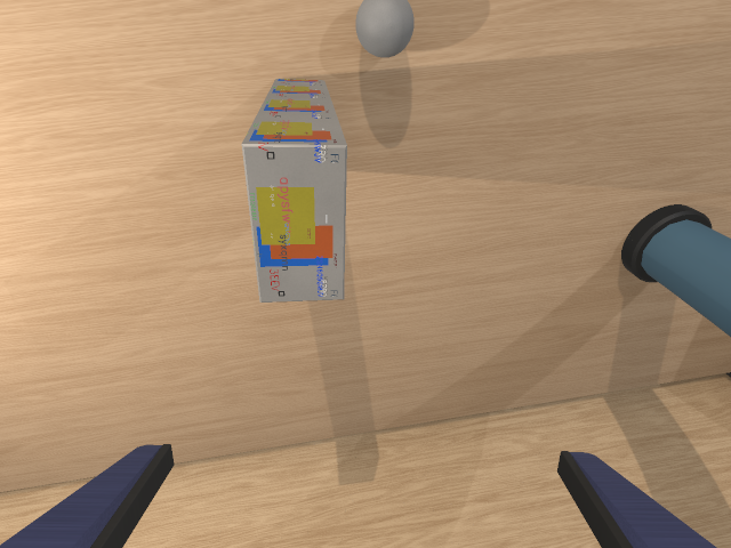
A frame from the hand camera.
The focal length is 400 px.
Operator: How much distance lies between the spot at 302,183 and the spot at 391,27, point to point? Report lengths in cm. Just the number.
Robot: 18.5
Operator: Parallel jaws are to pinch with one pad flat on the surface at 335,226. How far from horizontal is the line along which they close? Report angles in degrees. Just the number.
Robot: 90
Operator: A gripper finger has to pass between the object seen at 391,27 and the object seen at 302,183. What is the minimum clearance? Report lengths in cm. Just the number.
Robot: 3.8
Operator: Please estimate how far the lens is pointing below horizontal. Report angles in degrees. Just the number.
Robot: 57
